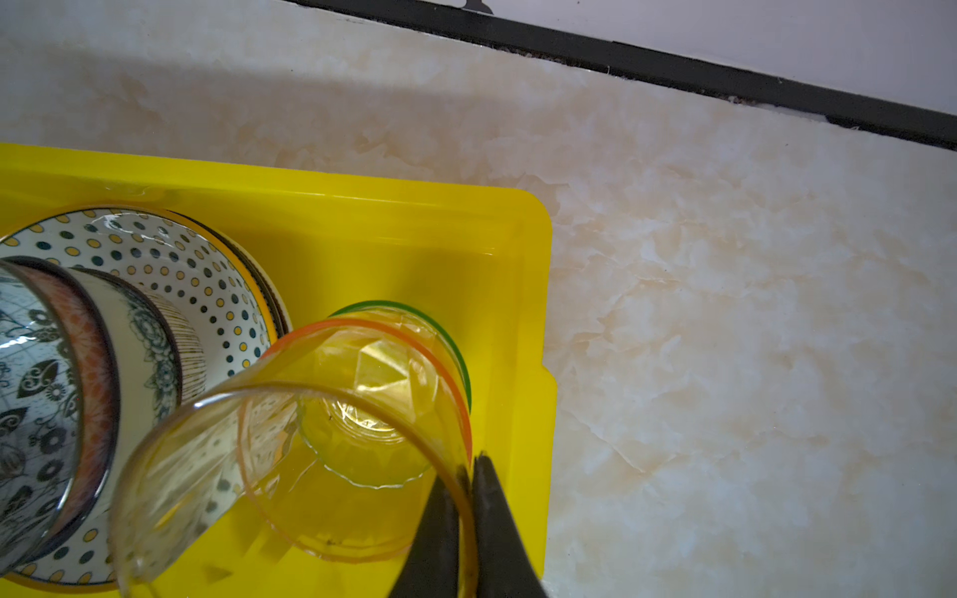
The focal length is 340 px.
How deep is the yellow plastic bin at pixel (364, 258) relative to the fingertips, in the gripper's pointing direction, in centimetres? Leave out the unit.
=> 17.2
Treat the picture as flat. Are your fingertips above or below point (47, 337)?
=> below
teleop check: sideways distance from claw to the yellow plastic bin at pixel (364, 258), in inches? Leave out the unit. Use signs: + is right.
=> -2.8
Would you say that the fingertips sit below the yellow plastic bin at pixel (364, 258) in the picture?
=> yes
